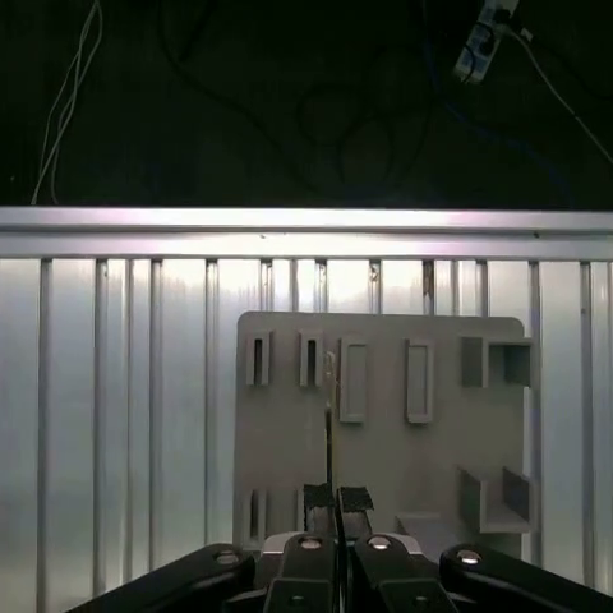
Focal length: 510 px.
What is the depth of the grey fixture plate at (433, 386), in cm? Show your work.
Actual size ~ 20.6 cm
Edge pixels: (236, 430), (522, 430)
Size in pixels = 522 - 236 = 286 px
Depth = focal length * actual size / size in pixels = 510 * 20.6 / 286 = 36.7 cm
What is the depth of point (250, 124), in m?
1.212
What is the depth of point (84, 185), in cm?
119.3
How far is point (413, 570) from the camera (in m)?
0.101
